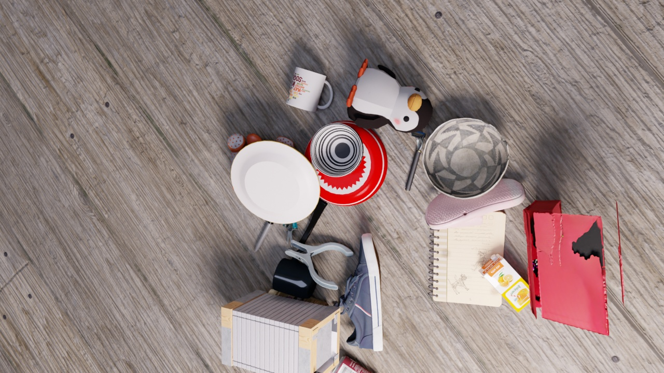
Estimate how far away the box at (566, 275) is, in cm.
91.2
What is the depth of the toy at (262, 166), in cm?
119.8
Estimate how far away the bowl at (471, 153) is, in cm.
104.6
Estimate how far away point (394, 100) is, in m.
1.009
